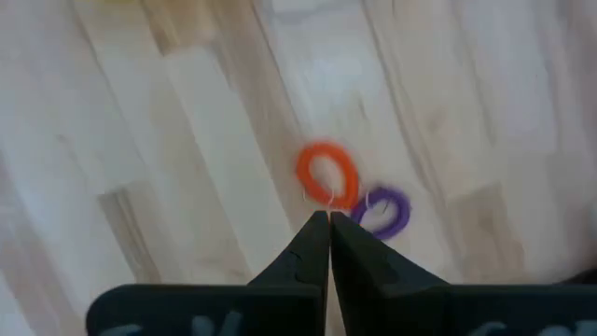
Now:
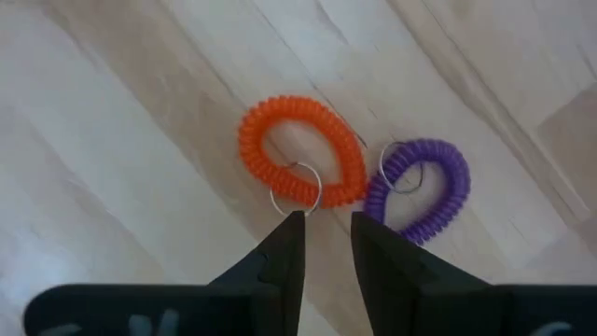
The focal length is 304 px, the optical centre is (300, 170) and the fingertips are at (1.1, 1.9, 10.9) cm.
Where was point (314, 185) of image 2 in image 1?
[329, 196]
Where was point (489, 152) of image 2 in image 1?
[424, 206]
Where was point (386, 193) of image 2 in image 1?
[365, 211]
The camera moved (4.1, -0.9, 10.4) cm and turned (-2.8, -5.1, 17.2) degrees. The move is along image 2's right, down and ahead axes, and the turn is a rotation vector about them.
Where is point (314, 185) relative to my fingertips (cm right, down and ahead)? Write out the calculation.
Match in image 1: (329, 196)
Lens distortion: small
With the camera's turn undone = (329, 196) rotated by (2.8, 5.1, -17.2) degrees = (360, 168)
Shift in x = 360 - 314 = 46 px
Pixels from centre = 360 - 300 = 60 px
Depth = (focal length × move right - pixels from centre × move ahead) / shift = (304 × 4.1 - 60 × 10.4) / 46 = (1246.4 - 624) / 46 = 622.4 / 46 = 13.5 cm
Right of the camera = (x - centre x) × depth / focal length = (314 - 300) × 13.5 / 304 = 0.6 cm
Down from the camera = (y - centre y) × depth / focal length = (185 - 170) × 13.5 / 304 = 0.7 cm
Offset = (right, down, depth) - fingertips = (0.6, 0.7, 13.5) - (1.1, 1.9, 10.9) = (-0.5, -1.2, 2.6) cm
Would the fingertips close on that exact spot? no
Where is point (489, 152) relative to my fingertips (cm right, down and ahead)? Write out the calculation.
Match in image 1: (424, 206)
Lens distortion: small
With the camera's turn undone = (424, 206) rotated by (2.8, 5.1, -17.2) degrees = (459, 149)
Shift in x = 459 - 489 = -30 px
Pixels from centre = 459 - 300 = 159 px
Depth = (focal length × move right - pixels from centre × move ahead) / shift = (304 × 4.1 - 159 × 10.4) / (-30) = (1246.4 - 1653.6) / (-30) = -407.2 / (-30) = 13.6 cm
Right of the camera = (x - centre x) × depth / focal length = (489 - 300) × 13.6 / 304 = 8.5 cm
Down from the camera = (y - centre y) × depth / focal length = (152 - 170) × 13.6 / 304 = -0.8 cm
Offset = (right, down, depth) - fingertips = (8.5, -0.8, 13.6) - (1.1, 1.9, 10.9) = (7.4, -2.7, 2.7) cm
Would the fingertips close on that exact spot? no
